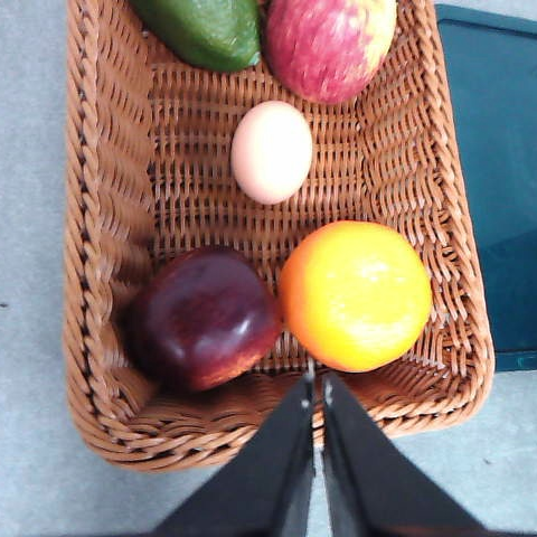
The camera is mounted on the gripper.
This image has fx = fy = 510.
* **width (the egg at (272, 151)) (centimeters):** 4
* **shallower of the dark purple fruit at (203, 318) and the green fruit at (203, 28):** dark purple fruit
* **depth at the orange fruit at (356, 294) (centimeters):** 24
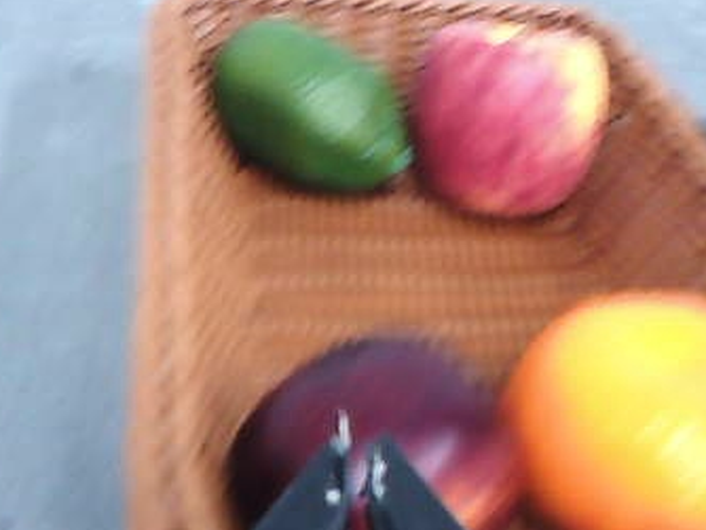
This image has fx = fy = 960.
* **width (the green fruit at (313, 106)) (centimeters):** 6
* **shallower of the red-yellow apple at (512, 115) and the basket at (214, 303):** basket
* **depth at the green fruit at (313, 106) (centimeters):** 35
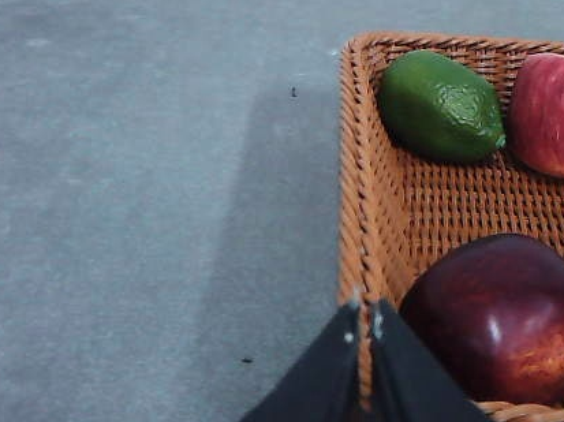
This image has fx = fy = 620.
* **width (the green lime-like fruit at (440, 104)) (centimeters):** 6
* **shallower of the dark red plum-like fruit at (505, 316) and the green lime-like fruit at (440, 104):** dark red plum-like fruit
